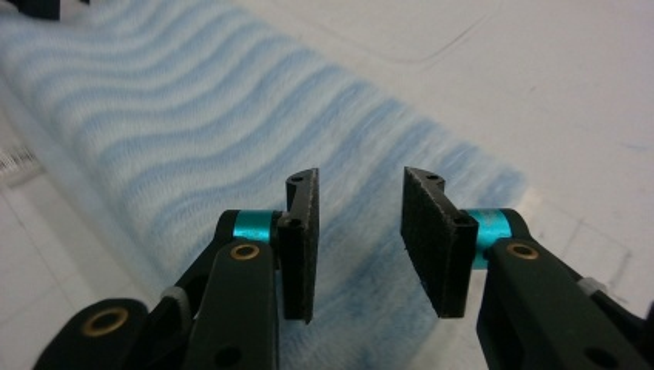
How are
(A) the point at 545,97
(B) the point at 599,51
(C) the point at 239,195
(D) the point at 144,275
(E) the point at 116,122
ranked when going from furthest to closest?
(B) the point at 599,51
(A) the point at 545,97
(E) the point at 116,122
(C) the point at 239,195
(D) the point at 144,275

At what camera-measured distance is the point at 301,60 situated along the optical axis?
0.187 metres

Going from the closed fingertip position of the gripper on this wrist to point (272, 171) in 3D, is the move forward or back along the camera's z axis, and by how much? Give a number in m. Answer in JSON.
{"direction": "forward", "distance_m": 0.042}

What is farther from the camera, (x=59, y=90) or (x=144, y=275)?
(x=59, y=90)

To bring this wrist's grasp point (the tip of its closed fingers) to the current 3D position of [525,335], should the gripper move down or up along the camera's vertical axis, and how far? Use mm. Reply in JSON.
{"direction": "down", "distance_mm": 17}

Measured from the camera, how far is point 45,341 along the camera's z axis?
11.6 centimetres

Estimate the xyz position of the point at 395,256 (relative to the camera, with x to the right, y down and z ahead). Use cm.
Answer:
(2.4, 2.5, 11.8)

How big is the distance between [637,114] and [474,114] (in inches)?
3.57

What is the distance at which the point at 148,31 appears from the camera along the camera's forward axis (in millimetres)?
214

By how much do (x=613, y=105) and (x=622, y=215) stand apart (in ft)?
0.253

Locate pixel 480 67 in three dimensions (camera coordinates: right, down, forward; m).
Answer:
(0.095, -0.073, 0.206)

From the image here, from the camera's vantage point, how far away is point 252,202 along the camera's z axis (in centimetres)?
13.8

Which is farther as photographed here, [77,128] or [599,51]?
[599,51]

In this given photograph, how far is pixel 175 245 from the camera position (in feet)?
0.375

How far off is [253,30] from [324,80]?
6.2cm

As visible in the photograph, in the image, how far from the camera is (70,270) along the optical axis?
129 millimetres

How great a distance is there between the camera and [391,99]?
6.85 inches

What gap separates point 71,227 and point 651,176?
0.866ft

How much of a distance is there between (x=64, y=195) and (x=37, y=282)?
0.134 ft

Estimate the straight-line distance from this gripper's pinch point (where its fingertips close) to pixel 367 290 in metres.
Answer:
0.031

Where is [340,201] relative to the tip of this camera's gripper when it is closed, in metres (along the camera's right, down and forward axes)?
(-0.003, 0.000, 0.026)

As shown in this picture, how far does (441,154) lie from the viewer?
156 mm

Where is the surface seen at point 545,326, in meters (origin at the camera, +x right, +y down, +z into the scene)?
(0.032, 0.021, 0.048)

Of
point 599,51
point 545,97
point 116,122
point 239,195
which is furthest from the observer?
point 599,51

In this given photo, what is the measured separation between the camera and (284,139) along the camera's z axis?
0.166 m

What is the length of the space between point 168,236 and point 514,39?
241mm

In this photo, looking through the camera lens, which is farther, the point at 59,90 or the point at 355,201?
the point at 59,90
